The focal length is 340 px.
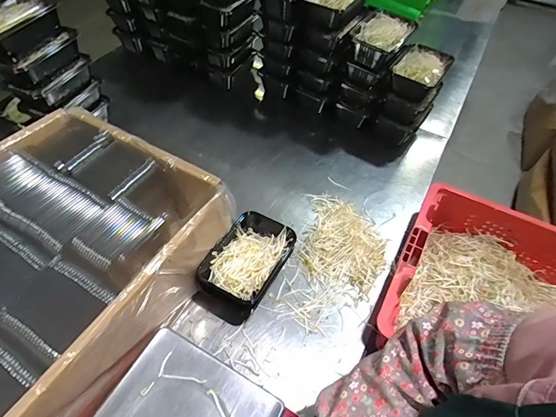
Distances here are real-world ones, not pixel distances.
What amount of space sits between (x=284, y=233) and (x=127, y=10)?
0.897 m

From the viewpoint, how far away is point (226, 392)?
1.599 ft

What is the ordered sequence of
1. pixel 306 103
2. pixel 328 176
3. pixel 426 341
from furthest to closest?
pixel 306 103 > pixel 328 176 > pixel 426 341

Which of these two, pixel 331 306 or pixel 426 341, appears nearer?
pixel 426 341

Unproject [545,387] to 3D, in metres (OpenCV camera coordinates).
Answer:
(0.189, 0.126, 0.243)

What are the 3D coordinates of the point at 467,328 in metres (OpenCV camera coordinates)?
(0.192, 0.121, 0.349)

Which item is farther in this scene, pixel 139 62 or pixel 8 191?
pixel 139 62

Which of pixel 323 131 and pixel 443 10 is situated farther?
pixel 443 10

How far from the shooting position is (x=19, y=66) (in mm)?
715

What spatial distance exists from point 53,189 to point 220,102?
643 millimetres

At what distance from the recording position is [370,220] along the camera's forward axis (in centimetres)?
80.9

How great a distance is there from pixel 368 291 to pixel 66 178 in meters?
0.598

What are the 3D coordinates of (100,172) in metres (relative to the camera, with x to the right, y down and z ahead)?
(-0.466, -0.095, 0.906)

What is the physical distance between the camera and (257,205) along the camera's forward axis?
846 mm

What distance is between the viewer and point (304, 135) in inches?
41.36

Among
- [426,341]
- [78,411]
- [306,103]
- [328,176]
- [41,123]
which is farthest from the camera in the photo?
[306,103]

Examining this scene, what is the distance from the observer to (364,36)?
796 millimetres

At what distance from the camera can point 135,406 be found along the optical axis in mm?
469

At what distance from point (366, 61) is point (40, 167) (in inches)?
28.47

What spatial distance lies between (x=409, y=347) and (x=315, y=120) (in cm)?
75.2

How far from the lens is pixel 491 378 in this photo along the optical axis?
0.311 meters

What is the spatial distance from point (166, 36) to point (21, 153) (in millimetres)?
616

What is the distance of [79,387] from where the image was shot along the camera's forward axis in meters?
0.441
